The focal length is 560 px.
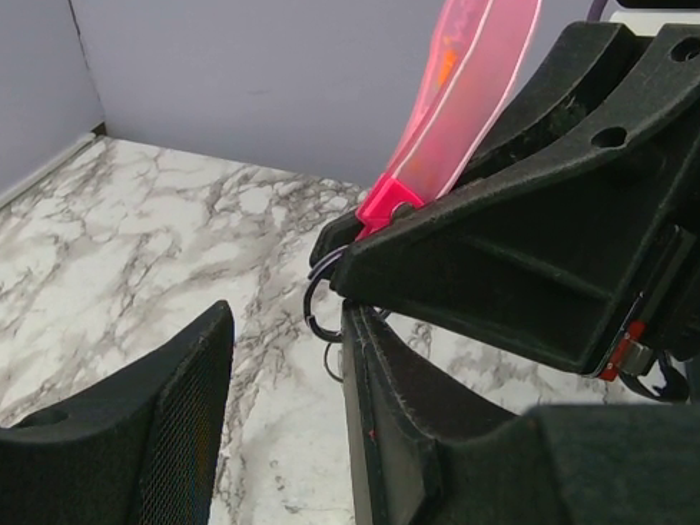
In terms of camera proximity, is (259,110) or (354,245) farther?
(259,110)

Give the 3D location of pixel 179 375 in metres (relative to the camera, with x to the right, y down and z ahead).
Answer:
(-0.028, 0.019, 0.092)

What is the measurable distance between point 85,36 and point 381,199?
763 mm

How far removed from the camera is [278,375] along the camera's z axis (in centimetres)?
46.8

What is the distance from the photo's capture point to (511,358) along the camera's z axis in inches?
19.29

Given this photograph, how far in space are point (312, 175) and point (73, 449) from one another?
2.189 ft

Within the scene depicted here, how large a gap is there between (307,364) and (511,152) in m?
0.34

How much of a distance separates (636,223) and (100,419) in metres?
0.14

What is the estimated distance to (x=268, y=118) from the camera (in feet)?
2.39

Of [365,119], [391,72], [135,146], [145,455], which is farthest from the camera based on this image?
[135,146]

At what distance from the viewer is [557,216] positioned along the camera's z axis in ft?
0.51

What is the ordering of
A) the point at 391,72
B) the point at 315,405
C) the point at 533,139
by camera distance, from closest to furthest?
the point at 533,139 < the point at 315,405 < the point at 391,72

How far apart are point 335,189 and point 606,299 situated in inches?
21.15

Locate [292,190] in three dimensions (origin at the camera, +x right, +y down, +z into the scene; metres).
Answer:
(-0.070, -0.087, 0.676)

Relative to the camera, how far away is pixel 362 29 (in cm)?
61.9

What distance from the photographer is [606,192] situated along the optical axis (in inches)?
6.37

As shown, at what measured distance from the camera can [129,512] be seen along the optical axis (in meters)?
0.06

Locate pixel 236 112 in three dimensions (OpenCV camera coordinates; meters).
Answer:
(-0.152, -0.202, 0.739)

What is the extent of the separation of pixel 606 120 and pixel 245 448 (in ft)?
1.14

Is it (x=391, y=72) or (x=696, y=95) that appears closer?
(x=696, y=95)

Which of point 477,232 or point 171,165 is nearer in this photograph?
point 477,232

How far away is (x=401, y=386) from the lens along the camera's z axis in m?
0.09

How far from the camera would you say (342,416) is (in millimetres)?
440
